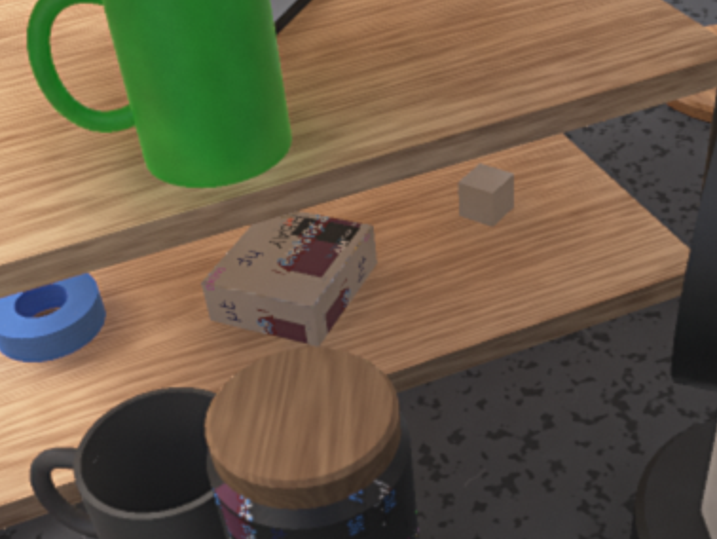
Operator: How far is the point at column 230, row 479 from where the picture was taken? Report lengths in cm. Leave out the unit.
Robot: 35.6
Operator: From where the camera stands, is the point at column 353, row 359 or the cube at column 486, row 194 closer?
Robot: point at column 353, row 359
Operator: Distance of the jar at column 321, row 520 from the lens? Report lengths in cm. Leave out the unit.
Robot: 35.3
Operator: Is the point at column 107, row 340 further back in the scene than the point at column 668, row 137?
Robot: no
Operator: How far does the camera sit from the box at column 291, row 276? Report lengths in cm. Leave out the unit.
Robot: 59.4
